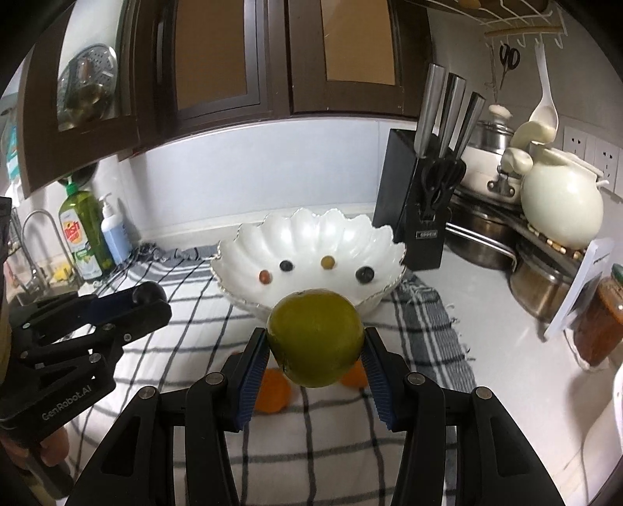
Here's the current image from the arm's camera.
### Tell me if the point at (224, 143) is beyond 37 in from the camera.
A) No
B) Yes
A)

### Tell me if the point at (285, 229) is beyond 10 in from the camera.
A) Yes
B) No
A)

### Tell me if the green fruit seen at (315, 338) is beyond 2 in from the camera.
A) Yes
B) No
A)

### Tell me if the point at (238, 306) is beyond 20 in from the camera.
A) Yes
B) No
B)

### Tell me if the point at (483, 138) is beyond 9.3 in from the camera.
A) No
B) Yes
B)

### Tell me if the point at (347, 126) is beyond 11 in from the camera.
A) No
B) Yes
B)

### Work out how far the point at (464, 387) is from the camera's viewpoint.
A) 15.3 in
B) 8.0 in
B)

